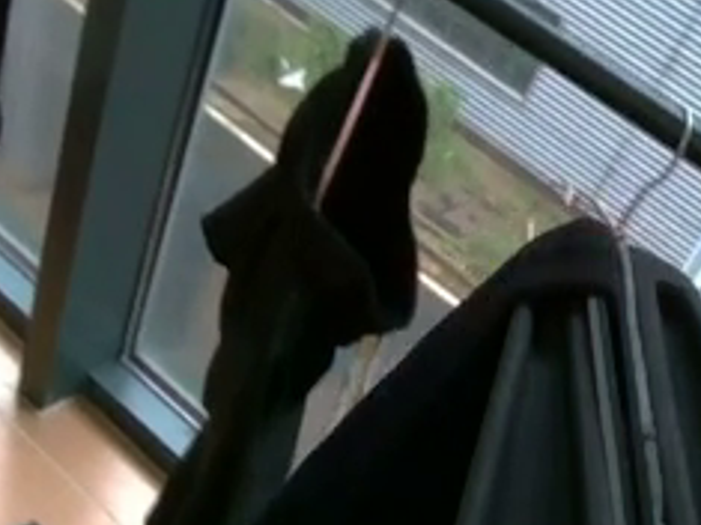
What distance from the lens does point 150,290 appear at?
5.859 ft

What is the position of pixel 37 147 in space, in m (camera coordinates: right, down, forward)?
(-0.544, -0.202, 1.864)

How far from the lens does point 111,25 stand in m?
1.375

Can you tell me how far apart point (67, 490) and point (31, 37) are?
76.3 centimetres

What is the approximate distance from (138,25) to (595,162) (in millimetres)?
651

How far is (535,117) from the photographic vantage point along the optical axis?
1.201 m

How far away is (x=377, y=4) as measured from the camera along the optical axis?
1297 millimetres

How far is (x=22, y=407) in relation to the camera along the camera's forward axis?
180.5 centimetres

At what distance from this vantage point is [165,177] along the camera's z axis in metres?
1.631

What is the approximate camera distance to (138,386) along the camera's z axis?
72.47 inches

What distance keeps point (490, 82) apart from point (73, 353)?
3.024 feet

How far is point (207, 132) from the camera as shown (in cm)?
158.0

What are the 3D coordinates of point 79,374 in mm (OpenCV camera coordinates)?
(-465, 199, 1802)

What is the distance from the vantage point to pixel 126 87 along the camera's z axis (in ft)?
4.753

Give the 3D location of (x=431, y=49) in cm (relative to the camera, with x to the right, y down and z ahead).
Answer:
(10.8, -27.5, 126.3)
